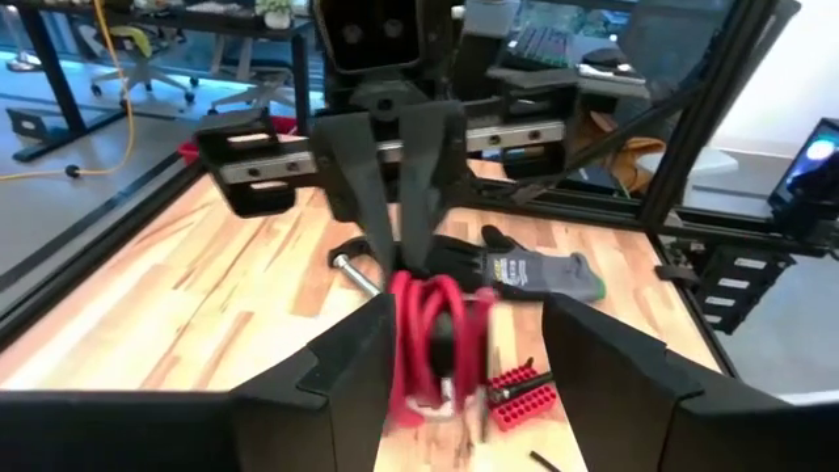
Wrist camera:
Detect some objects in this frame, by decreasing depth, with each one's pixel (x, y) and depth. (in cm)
1. office chair: [142, 46], 284.3 cm
2. office chair: [270, 78], 273.0 cm
3. black desk: [34, 25], 217.0 cm
4. office chair: [662, 47], 125.1 cm
5. black and gray glove: [517, 273], 54.0 cm
6. black pen: [497, 396], 38.5 cm
7. red plastic block: [510, 414], 38.4 cm

